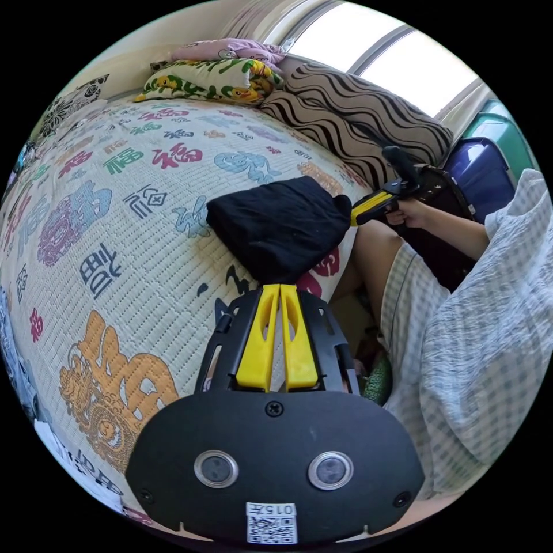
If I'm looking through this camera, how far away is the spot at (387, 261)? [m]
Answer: Looks like 0.326 m.
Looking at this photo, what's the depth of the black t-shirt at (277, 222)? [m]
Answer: 0.208 m.
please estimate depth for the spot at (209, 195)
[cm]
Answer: It's roughly 23.0 cm from the lens.
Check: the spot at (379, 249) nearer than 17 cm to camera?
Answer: no
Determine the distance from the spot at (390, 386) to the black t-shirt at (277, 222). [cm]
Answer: It's about 36.6 cm.
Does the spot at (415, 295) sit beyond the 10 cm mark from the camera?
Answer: yes
